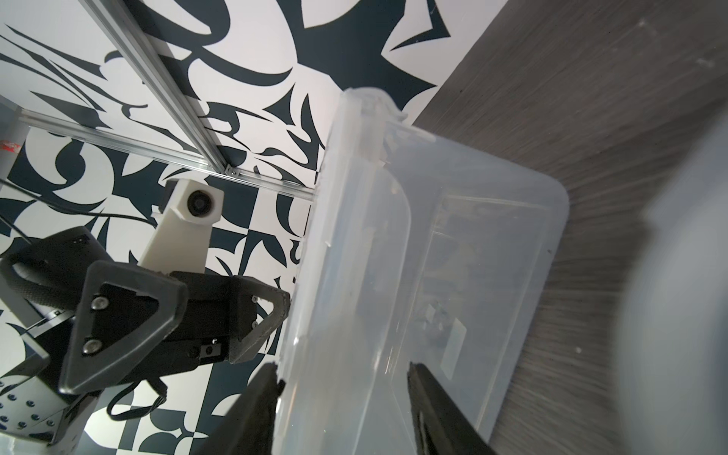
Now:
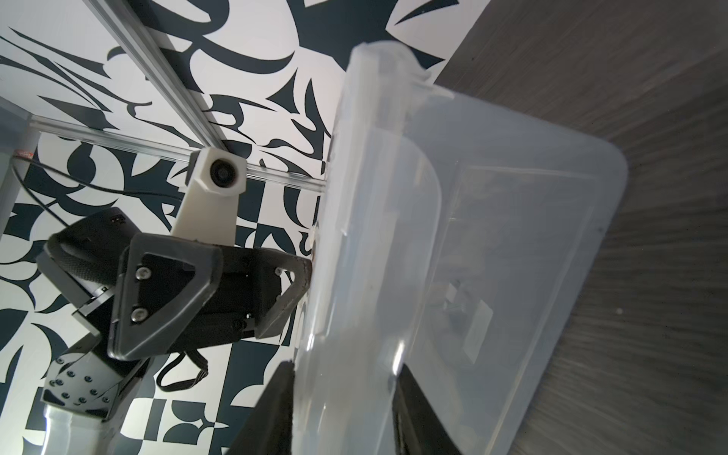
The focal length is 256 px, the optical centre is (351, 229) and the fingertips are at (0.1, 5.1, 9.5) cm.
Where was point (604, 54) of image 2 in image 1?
[570, 108]
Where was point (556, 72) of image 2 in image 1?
[530, 117]
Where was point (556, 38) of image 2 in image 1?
[531, 86]
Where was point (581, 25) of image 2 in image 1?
[552, 78]
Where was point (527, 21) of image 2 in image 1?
[508, 66]
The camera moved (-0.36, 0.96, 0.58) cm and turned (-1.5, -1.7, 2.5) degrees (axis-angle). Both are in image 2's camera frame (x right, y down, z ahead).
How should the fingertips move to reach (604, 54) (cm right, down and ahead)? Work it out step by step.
Match in image 1: (570, 108)
Lens distortion: small
With the camera's turn undone = (570, 108) rotated by (1.5, 1.7, -2.5) degrees = (581, 86)
Parallax in y = 86 - 54 = 32 px
Pixels from centre = 86 - 229 = -143 px
Depth = (focal length * move down - pixels from centre * move ahead) / parallax = (256 * 0.96 - (-143) * 0.58) / 32 = (245.76 - (-82.94)) / 32 = 328.7 / 32 = 10.3 cm
Right of the camera ≈ 10.3 cm
Down from the camera ≈ -6.6 cm
Offset = (right, down, depth) - fingertips = (10.3, -6.6, 10.3) - (0.1, 5.1, 9.5) = (10.2, -11.7, 0.8) cm
Between the fingers? no
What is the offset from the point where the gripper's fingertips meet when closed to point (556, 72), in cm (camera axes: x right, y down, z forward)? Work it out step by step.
Match in image 1: (530, 117)
Lens distortion: small, but non-square pixels can throw off triangulation
Depth ≈ 13.5 cm
Right of the camera ≈ 10.9 cm
Down from the camera ≈ -7.8 cm
Offset = (right, down, depth) - fingertips = (10.9, -7.8, 13.5) - (0.1, 5.1, 9.5) = (10.8, -12.9, 4.0) cm
Between the fingers? no
